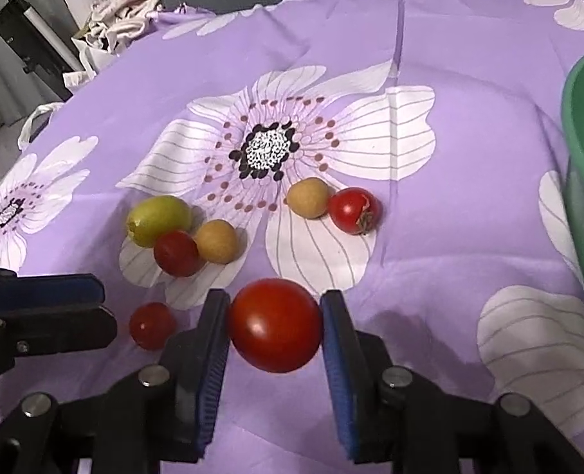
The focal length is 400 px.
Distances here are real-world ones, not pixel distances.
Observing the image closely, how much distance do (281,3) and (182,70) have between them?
21.6 cm

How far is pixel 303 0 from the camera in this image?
1.748 feet

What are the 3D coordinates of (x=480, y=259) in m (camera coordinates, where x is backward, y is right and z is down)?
(-0.165, 0.086, 0.011)

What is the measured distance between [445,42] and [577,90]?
0.728ft

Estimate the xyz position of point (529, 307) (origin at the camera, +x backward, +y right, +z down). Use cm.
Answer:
(-13.3, 9.3, 2.9)

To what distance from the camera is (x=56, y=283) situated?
15.5cm

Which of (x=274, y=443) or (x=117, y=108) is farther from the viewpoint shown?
(x=117, y=108)

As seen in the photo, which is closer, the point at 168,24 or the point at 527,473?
the point at 527,473

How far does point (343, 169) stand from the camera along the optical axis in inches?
10.10

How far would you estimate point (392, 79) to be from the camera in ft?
0.90

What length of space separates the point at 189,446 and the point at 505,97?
26.0cm

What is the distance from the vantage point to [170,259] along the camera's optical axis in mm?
233

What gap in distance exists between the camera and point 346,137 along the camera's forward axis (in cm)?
26.1

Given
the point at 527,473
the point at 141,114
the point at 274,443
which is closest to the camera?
the point at 527,473

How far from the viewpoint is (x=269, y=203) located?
10.43 inches

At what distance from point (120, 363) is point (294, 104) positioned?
0.708ft

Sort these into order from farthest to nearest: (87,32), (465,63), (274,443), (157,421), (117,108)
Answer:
(87,32) > (117,108) > (465,63) > (274,443) > (157,421)

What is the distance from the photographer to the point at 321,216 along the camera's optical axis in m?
0.25

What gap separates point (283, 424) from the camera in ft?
0.52

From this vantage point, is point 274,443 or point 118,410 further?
point 274,443

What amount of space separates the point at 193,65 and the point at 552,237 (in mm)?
441

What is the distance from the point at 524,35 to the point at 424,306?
32.7 centimetres

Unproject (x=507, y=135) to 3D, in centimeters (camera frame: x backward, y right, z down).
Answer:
(-20.5, 13.0, -5.8)
